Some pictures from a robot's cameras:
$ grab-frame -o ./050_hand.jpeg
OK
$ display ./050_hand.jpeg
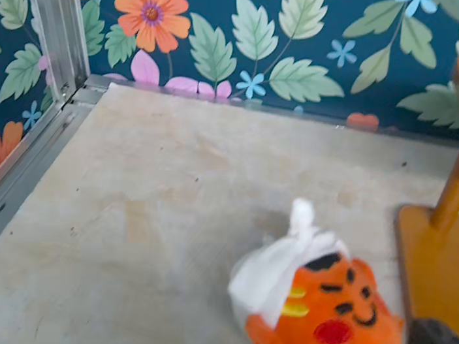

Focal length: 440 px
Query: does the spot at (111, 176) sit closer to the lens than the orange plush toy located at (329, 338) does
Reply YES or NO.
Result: NO.
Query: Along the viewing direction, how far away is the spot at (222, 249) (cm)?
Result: Looks like 35.0 cm.
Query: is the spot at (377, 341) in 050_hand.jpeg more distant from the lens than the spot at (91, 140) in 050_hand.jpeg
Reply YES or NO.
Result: NO.
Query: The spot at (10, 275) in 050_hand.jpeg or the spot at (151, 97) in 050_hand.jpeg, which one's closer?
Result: The spot at (10, 275) in 050_hand.jpeg is nearer.
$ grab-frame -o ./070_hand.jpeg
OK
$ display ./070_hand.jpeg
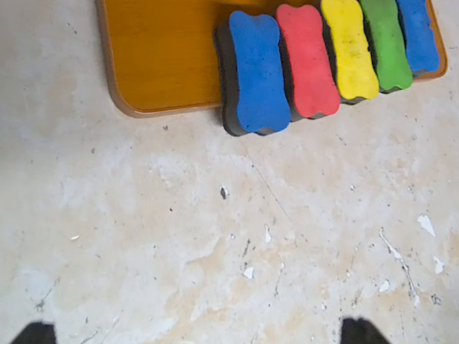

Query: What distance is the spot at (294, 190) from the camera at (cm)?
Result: Estimated at 30.1 cm.
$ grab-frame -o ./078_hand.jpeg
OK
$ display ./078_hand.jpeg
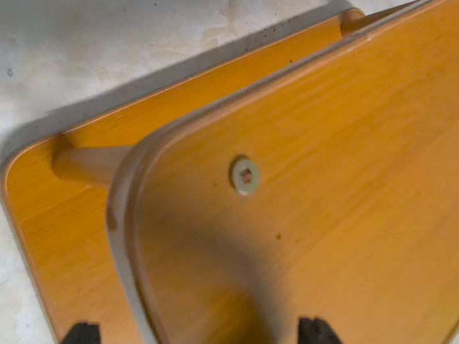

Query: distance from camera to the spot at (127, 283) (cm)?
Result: It's 8.9 cm away.
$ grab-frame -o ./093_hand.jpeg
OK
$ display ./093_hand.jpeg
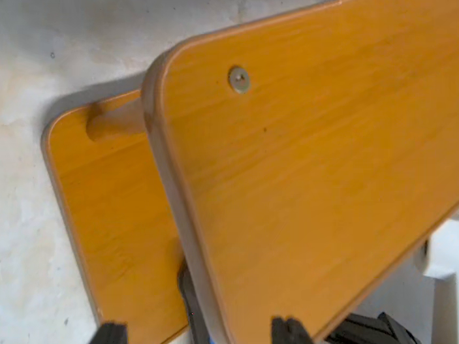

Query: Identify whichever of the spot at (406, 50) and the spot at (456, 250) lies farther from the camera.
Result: the spot at (456, 250)
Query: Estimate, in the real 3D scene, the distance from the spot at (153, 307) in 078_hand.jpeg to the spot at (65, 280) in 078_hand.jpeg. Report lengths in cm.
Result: Roughly 14.1 cm in a straight line.
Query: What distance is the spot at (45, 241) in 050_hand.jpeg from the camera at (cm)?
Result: Somewhere near 35.1 cm.
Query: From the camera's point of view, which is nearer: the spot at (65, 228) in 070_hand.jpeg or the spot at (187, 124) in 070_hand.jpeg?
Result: The spot at (65, 228) in 070_hand.jpeg is nearer the lens.
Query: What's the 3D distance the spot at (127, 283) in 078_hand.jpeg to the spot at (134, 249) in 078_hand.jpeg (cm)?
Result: Roughly 0.8 cm.
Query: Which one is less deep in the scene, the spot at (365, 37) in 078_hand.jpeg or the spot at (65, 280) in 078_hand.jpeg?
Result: Closer: the spot at (365, 37) in 078_hand.jpeg
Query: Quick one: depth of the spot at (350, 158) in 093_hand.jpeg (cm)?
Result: Its depth is about 16.3 cm.
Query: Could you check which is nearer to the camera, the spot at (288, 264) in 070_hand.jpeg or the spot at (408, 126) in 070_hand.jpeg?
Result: It looks like the spot at (288, 264) in 070_hand.jpeg is nearer.
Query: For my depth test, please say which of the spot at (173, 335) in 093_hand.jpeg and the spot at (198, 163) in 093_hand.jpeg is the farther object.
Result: I'd go with the spot at (173, 335) in 093_hand.jpeg.
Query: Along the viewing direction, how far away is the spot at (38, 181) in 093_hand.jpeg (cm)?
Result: I'd say 23.7 cm.
